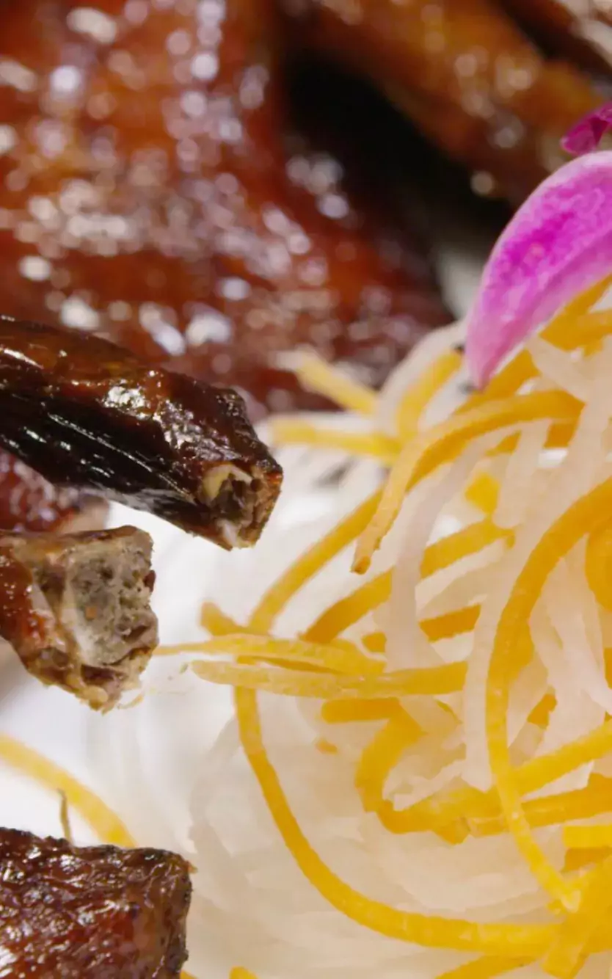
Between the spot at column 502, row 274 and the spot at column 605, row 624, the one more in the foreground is the spot at column 605, row 624.
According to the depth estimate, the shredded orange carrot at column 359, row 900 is fifteen centimetres from the camera.
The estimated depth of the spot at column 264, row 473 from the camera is fourteen centimetres.
